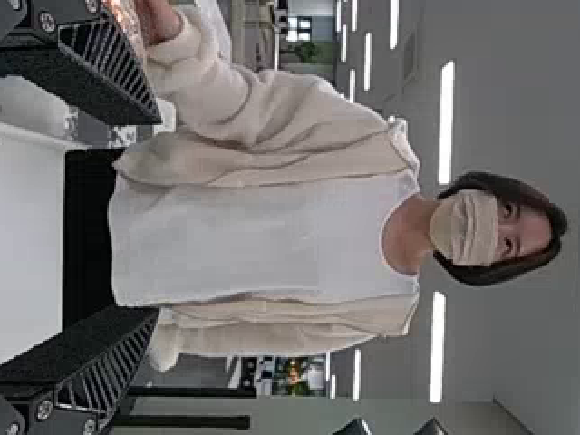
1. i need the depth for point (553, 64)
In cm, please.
243.7
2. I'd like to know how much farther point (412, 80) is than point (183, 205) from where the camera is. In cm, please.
462.3
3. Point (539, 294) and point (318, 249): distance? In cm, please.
239.5
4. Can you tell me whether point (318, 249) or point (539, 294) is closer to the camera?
point (318, 249)
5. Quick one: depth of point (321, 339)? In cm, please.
82.3
